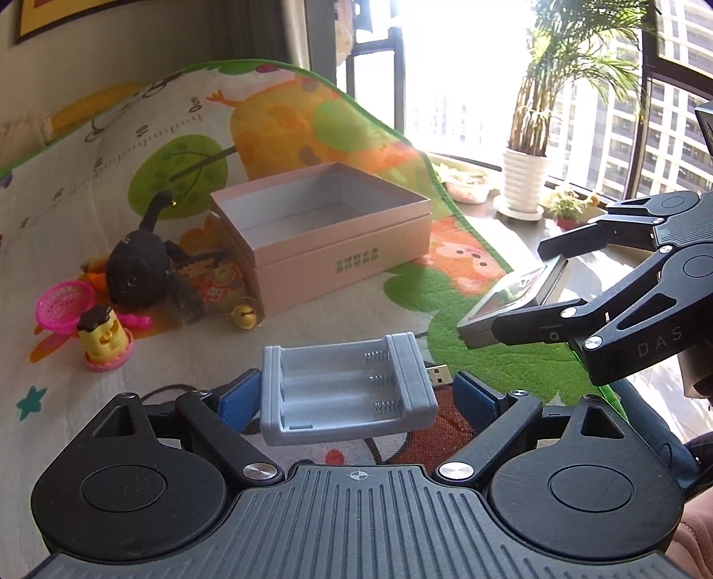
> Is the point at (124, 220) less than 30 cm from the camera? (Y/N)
N.
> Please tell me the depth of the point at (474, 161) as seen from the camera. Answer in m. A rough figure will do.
2.28 m.
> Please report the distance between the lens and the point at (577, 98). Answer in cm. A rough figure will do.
152 cm.
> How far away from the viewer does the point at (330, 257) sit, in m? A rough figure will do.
0.30 m.
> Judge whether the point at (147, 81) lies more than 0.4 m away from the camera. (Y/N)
Y.
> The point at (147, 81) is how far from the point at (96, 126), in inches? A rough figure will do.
23 in.
